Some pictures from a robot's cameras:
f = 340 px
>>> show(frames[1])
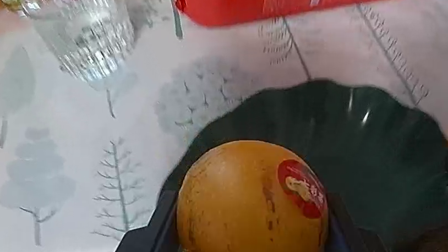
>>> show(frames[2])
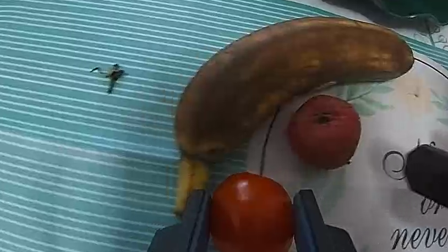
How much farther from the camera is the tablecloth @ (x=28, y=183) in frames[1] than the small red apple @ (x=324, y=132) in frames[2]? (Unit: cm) 9.3 centimeters.
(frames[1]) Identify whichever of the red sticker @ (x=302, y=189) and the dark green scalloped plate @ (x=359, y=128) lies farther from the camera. The dark green scalloped plate.
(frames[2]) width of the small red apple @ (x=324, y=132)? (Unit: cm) 3.1 centimeters.
